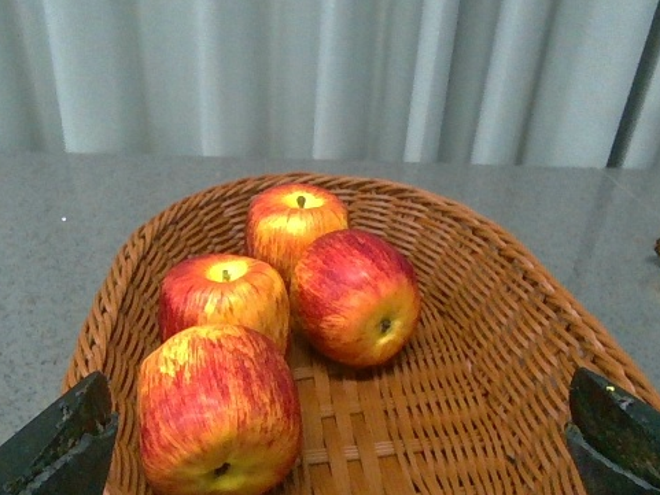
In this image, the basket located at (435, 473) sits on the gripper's right.
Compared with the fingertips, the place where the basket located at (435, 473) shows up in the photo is lower.
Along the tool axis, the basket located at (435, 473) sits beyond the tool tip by 9.1 centimeters.
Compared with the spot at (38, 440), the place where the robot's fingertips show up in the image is higher.
